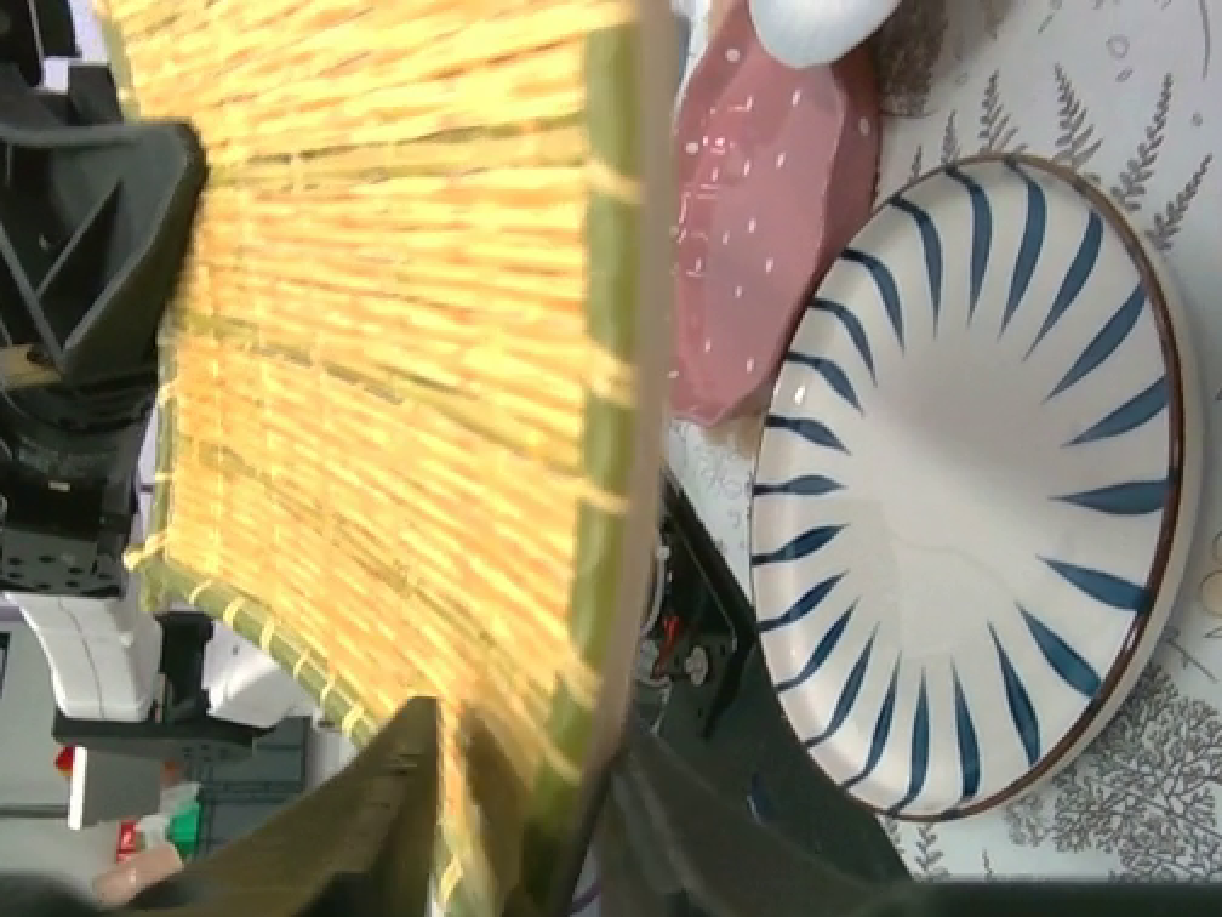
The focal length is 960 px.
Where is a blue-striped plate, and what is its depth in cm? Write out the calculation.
Pixel: (978, 462)
Edge pixels: (975, 161), (975, 809)
Apparent size = 809 - 161 = 648 px
Physical size ≈ 18.8 cm
Depth = focal length * physical size / apparent size = 960 * 18.8 / 648 = 27.9 cm
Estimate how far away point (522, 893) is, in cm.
11.9
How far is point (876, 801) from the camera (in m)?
0.306
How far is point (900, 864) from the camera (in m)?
0.324
